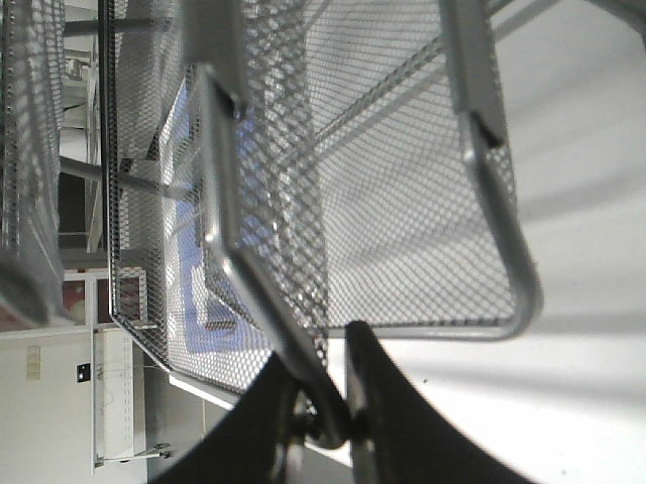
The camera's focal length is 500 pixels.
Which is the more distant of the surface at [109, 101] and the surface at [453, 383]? The surface at [109, 101].
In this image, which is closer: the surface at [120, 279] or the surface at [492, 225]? The surface at [492, 225].
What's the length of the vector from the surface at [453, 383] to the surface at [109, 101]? Approx. 10.2 in.
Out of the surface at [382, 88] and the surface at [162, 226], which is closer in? The surface at [382, 88].
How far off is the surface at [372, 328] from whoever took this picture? Approx. 10.7 in.
